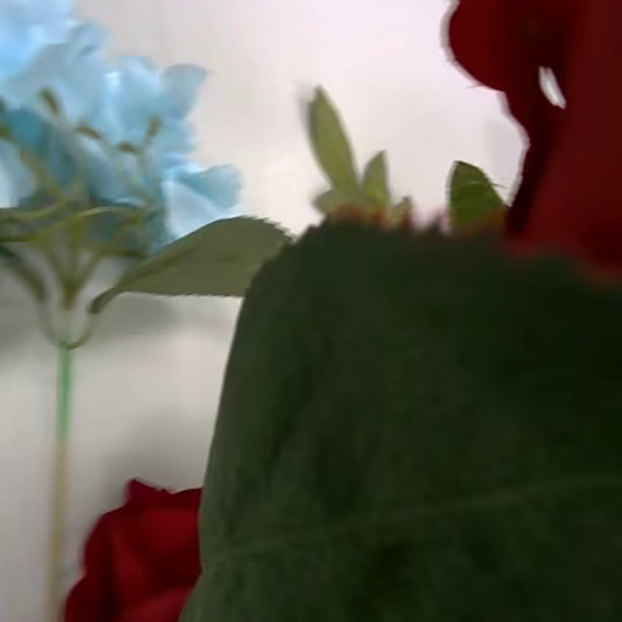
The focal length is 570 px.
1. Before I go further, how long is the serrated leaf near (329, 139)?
6.7 cm
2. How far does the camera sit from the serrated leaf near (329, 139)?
39.8 cm
